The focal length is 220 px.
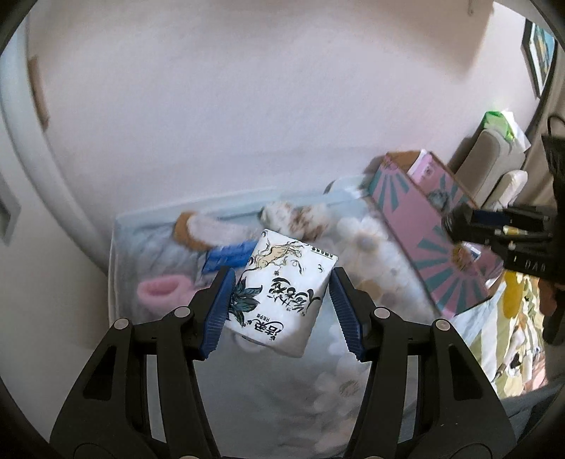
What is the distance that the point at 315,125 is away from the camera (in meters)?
0.274

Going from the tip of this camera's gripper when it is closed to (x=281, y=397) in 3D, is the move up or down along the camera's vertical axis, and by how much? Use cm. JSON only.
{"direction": "down", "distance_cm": 17.2}

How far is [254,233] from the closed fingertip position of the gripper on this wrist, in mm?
221

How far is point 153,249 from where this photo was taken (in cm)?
29.9

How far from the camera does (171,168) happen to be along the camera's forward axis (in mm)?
264

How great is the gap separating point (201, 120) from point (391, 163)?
1.081ft

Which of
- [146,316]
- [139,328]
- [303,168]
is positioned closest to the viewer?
[139,328]

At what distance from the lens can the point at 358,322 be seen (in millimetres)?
74

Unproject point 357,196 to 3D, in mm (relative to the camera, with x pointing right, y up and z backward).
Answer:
(146, 61, -409)

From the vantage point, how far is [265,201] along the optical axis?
36.2 cm

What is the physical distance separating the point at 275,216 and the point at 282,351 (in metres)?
0.264

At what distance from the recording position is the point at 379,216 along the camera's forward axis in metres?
0.417

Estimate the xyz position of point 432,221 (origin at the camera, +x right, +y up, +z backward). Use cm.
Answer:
(24.7, 1.0, -29.8)

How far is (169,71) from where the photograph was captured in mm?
161

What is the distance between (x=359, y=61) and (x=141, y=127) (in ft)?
0.937

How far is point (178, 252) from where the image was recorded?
0.306 m

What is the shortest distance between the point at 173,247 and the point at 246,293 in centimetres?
25.6

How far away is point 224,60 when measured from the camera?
17.5 centimetres

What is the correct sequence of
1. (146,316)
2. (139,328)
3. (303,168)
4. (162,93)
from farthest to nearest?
(303,168) > (146,316) > (162,93) > (139,328)

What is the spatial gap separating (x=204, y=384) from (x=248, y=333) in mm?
188

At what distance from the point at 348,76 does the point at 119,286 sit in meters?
0.429

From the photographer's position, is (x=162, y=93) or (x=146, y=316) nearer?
(x=162, y=93)

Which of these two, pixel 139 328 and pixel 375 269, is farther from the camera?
pixel 375 269

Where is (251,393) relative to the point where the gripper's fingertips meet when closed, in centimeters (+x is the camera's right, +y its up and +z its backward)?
(-3.8, -16.6, -7.3)

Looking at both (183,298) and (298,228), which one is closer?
(183,298)

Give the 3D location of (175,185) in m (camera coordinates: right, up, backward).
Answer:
(-0.160, 0.062, -0.288)

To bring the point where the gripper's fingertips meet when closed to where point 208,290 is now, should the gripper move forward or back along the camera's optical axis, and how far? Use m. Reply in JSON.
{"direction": "back", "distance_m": 0.037}
